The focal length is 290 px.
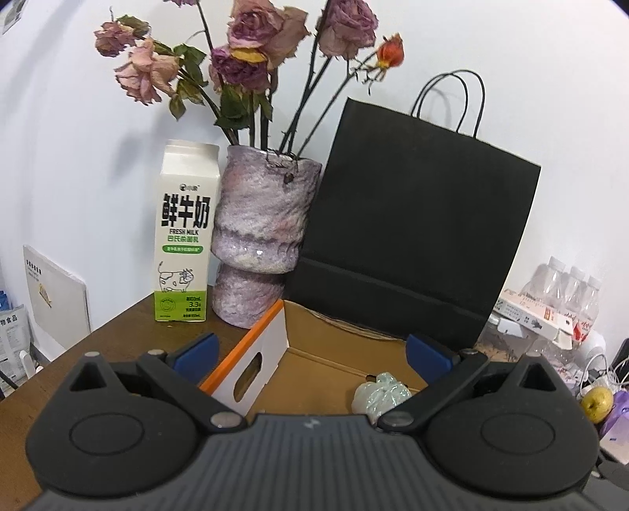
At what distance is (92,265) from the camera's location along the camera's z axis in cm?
58.1

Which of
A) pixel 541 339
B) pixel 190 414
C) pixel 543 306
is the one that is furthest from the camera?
pixel 543 306

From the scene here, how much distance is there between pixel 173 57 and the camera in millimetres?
226

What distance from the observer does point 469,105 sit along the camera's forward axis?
35.7cm

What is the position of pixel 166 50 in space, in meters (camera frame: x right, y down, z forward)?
(-0.155, -0.223, 0.219)

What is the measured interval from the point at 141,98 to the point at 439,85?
40.3 centimetres

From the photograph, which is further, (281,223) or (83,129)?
(83,129)

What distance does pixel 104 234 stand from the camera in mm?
546

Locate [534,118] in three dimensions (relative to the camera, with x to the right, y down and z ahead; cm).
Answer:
(36.1, -23.6, 33.3)

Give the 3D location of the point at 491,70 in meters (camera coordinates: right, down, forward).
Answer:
(0.285, -0.305, 0.328)

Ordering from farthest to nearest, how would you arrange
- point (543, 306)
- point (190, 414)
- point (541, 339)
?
1. point (543, 306)
2. point (541, 339)
3. point (190, 414)

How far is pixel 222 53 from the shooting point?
0.690ft

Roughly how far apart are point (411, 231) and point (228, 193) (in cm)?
22.0

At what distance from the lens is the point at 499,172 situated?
0.28 meters

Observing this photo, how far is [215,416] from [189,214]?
0.995 ft

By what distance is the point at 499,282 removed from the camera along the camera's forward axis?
0.999 ft

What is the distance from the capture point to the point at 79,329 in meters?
0.65

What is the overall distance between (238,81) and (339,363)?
34.7cm

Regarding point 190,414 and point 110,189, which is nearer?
point 190,414

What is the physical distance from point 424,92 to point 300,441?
456mm

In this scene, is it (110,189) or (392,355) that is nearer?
(392,355)

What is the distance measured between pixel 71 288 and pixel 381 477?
2.943ft

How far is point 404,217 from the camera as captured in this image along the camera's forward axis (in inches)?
12.66
